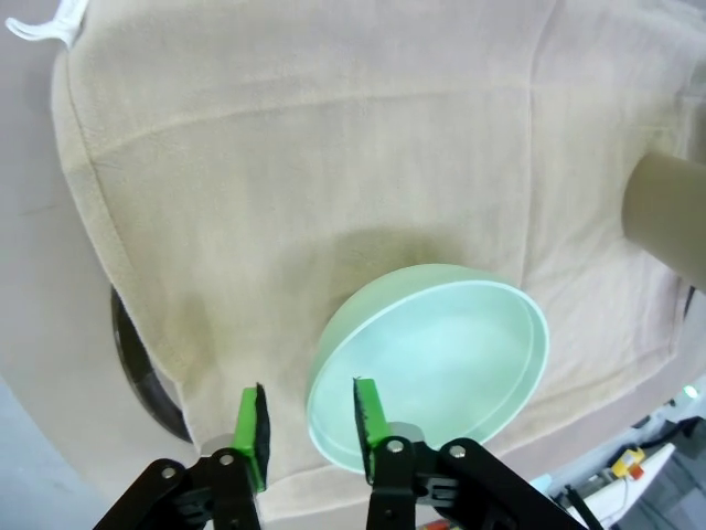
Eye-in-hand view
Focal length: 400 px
For the spot at [555, 347] and the spot at [381, 441], whose distance to the camera is larger?
=> spot at [555, 347]
Give the range difference of the spot at [432, 65] relative to the spot at [387, 496]. Report lengths in mm. Leave out the unit.
=> 64
What margin of depth does the spot at [633, 457] have over the spot at [446, 158]? Report lengths in mm. Leave out the unit.
=> 596
Camera-to-spot at [420, 220] range? Report lengths in mm. Leave out the unit.
=> 181
